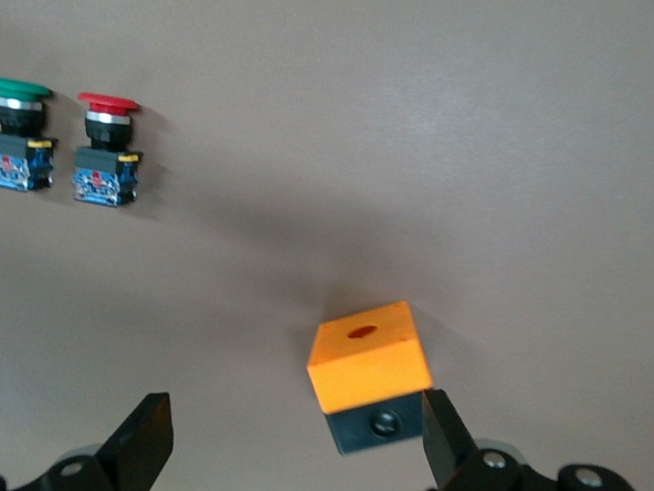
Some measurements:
depth of the red button at <107, 153>
In cm, please.

30.0 cm

depth of the spot at pixel <444, 55>
In cm, please.

29.3 cm

depth of the orange box at <367, 363>
In cm, please.

26.3 cm

depth of the green-capped button at <17, 136>
In cm, please.

30.5 cm

depth of the spot at pixel <433, 324>
In cm, please.

33.2 cm

depth of the spot at pixel <62, 422>
In cm, please.

37.9 cm

